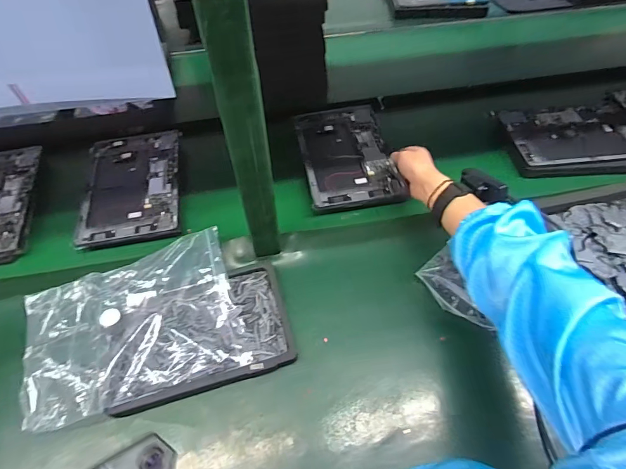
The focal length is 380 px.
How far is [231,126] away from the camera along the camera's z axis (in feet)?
1.29

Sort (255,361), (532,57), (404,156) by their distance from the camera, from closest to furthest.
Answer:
(255,361) < (404,156) < (532,57)

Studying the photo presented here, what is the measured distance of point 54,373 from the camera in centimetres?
46.9

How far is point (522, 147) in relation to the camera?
734 mm

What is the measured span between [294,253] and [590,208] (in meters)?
0.49

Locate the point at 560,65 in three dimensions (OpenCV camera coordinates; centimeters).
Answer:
(78.6, -53.8, 121.2)

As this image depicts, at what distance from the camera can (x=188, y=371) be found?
0.48 m

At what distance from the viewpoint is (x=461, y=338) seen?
0.60 metres

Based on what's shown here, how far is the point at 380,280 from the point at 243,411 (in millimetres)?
319

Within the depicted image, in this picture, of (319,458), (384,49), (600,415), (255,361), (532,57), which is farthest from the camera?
(384,49)

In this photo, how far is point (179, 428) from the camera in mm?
460

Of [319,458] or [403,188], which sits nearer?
[319,458]

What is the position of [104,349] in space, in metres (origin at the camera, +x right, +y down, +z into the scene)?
(-0.275, 0.152, 0.490)

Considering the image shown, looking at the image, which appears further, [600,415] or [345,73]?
[345,73]

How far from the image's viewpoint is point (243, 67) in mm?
342

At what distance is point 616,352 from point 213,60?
1.349 feet

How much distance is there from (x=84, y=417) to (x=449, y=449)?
43.5 cm

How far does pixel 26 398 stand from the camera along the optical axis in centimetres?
46.1

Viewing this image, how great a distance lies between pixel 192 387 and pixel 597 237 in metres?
0.62

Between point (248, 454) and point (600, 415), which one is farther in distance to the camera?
point (248, 454)

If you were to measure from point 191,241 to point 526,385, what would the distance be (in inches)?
18.96

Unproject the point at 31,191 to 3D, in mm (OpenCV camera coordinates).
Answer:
(-513, -79, 672)

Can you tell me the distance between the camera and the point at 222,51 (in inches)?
12.87
